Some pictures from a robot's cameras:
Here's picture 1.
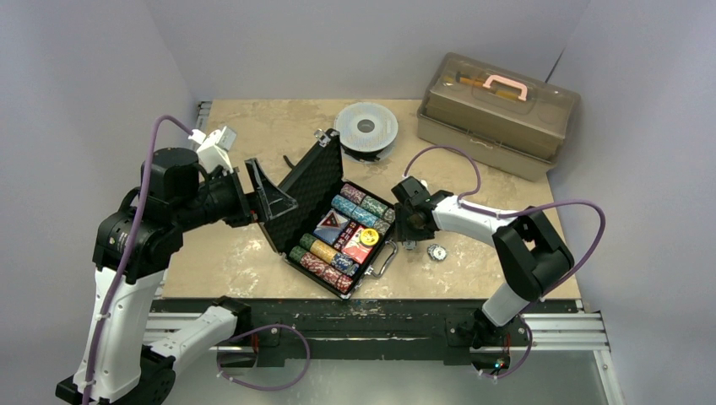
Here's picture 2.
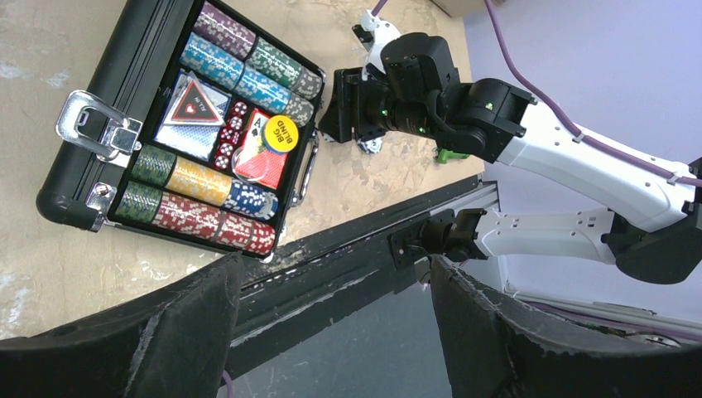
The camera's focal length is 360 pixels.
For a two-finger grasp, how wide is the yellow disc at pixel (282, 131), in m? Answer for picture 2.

0.049

